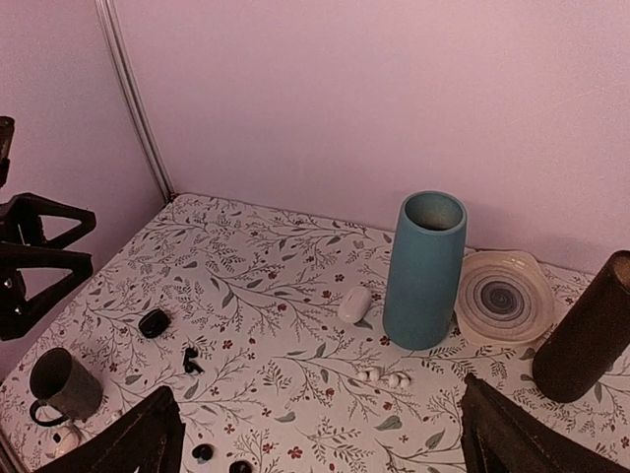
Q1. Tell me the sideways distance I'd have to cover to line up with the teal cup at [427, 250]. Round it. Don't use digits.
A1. right: four inches

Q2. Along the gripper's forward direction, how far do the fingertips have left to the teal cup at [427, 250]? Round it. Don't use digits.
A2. nine inches

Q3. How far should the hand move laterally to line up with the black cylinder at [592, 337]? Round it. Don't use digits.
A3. right: eleven inches

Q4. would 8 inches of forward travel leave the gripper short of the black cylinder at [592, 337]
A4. no

